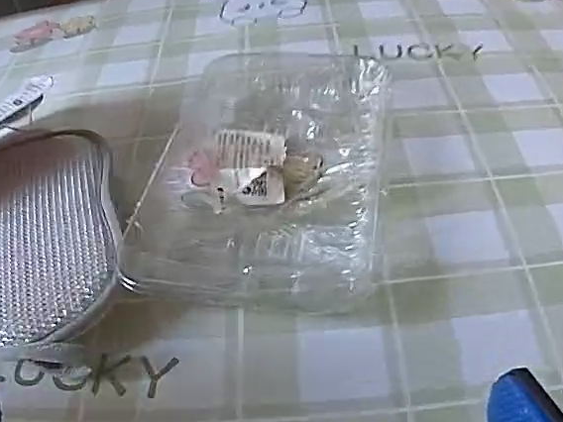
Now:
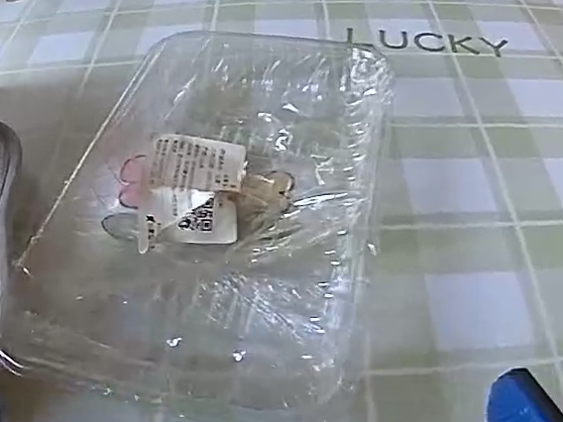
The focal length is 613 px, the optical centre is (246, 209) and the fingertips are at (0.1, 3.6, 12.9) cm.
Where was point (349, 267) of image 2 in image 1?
[368, 211]
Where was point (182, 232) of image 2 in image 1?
[245, 197]
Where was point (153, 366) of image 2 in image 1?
[234, 287]
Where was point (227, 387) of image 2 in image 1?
[289, 298]
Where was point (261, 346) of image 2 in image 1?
[310, 268]
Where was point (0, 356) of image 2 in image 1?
[125, 282]
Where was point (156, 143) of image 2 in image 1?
[217, 136]
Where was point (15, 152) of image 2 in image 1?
[106, 150]
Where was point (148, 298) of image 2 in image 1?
[224, 244]
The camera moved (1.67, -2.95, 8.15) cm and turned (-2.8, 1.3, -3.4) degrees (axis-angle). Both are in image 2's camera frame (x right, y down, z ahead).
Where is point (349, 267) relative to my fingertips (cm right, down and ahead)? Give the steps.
In image 1: (368, 211)
Lens distortion: small
Corrected for the turn = (368, 211) rotated by (2.8, -1.3, 3.4) degrees = (354, 188)
Shift in y = 188 - 267 = -79 px
Pixels from centre = 188 - 209 = -21 px
Depth = (focal length * move down - pixels from centre * move ahead) / shift = (613 * (-2.95) - (-21) * 8.15) / (-79) = (-1808.35 - (-171.15)) / (-79) = -1637.2 / (-79) = 20.7 cm
Right of the camera = (x - centre x) * depth / focal length = (349 - 246) * 20.7 / 613 = 3.5 cm
Down from the camera = (y - centre y) * depth / focal length = (267 - 209) * 20.7 / 613 = 2.0 cm
Offset = (right, down, depth) - fingertips = (3.5, 2.0, 20.7) - (0.1, 3.6, 12.9) = (3.4, -1.6, 7.8) cm
Between the fingers? no
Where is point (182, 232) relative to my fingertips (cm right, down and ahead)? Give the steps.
In image 1: (245, 197)
Lens distortion: small
Corrected for the turn = (245, 197) rotated by (2.8, -1.3, 3.4) degrees = (233, 167)
Shift in y = 167 - 232 = -65 px
Pixels from centre = 167 - 209 = -42 px
Depth = (focal length * move down - pixels from centre * move ahead) / shift = (613 * (-2.95) - (-42) * 8.15) / (-65) = (-1808.35 - (-342.3)) / (-65) = -1466.05 / (-65) = 22.6 cm
Right of the camera = (x - centre x) * depth / focal length = (182 - 246) * 22.6 / 613 = -2.4 cm
Down from the camera = (y - centre y) * depth / focal length = (232 - 209) * 22.6 / 613 = 0.8 cm
Offset = (right, down, depth) - fingertips = (-2.4, 0.8, 22.6) - (0.1, 3.6, 12.9) = (-2.5, -2.8, 9.7) cm
Between the fingers? no
